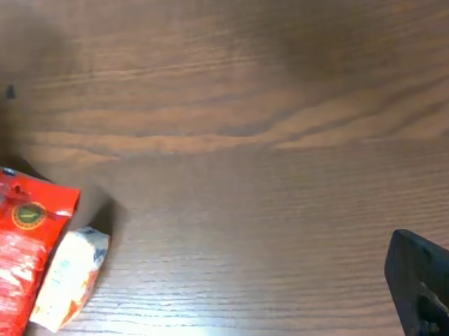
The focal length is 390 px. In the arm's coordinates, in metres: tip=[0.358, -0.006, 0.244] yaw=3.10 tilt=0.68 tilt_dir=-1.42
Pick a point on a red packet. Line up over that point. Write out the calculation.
Red packet: at (12, 213)
Going straight down, the gripper lands at: (228, 238)
Gap right in the image ≈ -0.185 m
Gap up in the image ≈ 0.020 m
Image right, in the arm's axes = (cos(yaw), sin(yaw)) = (cos(3.10), sin(3.10)) = (-0.999, 0.042)
Image up, in the arm's axes = (-sin(yaw), cos(yaw)) = (-0.042, -0.999)
Move = gap right × image right + gap up × image up = -0.185 × (-0.999, 0.042) + 0.020 × (-0.042, -0.999) = (0.184, -0.028) m
New position = tip + move = (0.358, -0.006) + (0.184, -0.028) = (0.542, -0.034) m
Length of the move = √(0.184² + (-0.028)²) = 0.186 m
Lined up before moving (within 0.02 m)? 0.186 ≥ 0.02, so no
